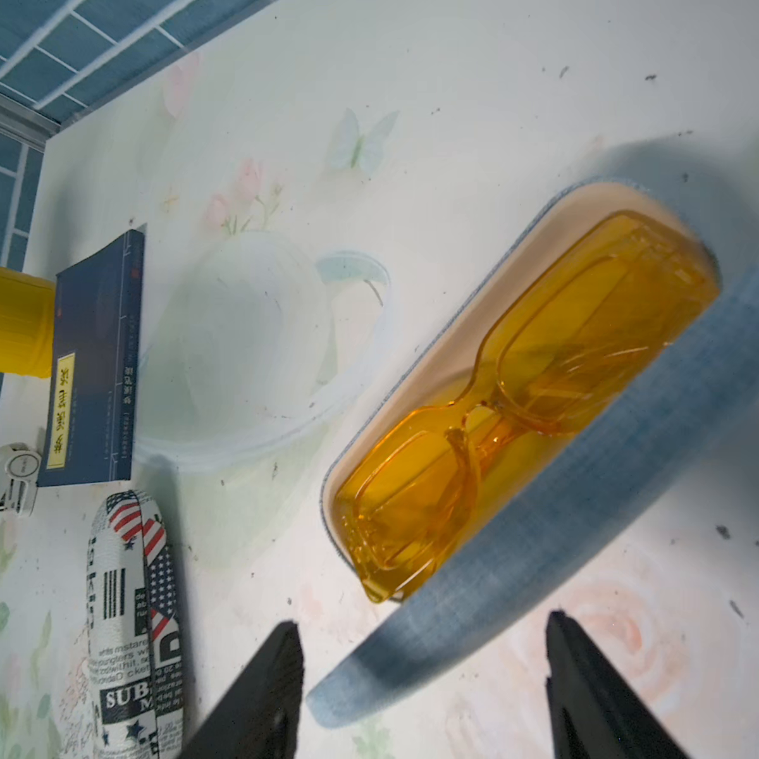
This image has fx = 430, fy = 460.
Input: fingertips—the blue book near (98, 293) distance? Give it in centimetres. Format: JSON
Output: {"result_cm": 41}
